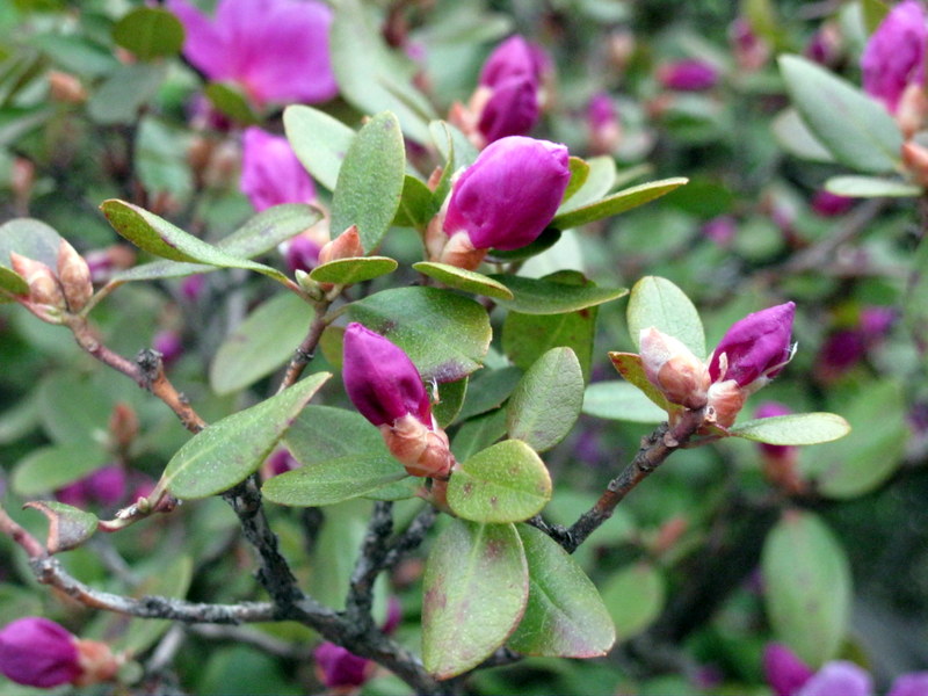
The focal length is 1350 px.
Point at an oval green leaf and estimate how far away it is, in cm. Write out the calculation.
Pixel: (236, 443)
Edges: (171, 491), (331, 375)
Size in pixels = sqrt((331 - 171)**2 + (491 - 375)**2) = 198 px
Real size ~ 2.5 cm
Distance = focal length * real size / size in pixels = 1350 * 2.5 / 198 = 17.0 cm
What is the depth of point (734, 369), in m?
0.186
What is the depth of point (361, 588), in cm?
20.4
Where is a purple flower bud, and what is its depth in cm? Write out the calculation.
Pixel: (508, 193)
Edges: (449, 236), (565, 147)
Size in pixels = sqrt((565 - 449)**2 + (236 - 147)**2) = 146 px
Real size ~ 2.0 cm
Distance = focal length * real size / size in pixels = 1350 * 2.0 / 146 = 18.5 cm
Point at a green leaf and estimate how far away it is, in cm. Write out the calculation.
Pixel: (237, 243)
Edges: (114, 282), (318, 210)
Size in pixels = sqrt((318 - 114)**2 + (282 - 210)**2) = 216 px
Real size ~ 3.2 cm
Distance = focal length * real size / size in pixels = 1350 * 3.2 / 216 = 20.0 cm
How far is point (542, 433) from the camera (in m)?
0.186
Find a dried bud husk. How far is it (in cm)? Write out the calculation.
Pixel: (674, 369)
Edges: (642, 330), (704, 405)
Size in pixels = sqrt((704 - 642)**2 + (405 - 330)**2) = 97 px
Real size ~ 1.3 cm
Distance = focal length * real size / size in pixels = 1350 * 1.3 / 97 = 18.1 cm
